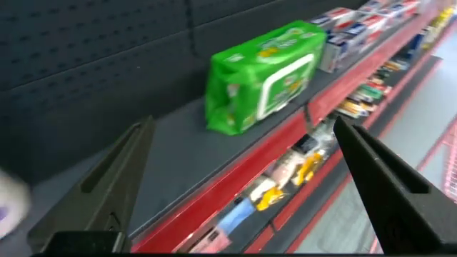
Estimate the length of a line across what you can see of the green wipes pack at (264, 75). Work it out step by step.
Physical size ~ 10.7 cm
Edge pixels: (250, 40), (278, 109)
Size in the image = sqrt((278 - 250)**2 + (109 - 40)**2) = 74 px
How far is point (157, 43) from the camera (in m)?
0.494
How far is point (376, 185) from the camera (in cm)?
9.1
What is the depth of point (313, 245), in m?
1.074
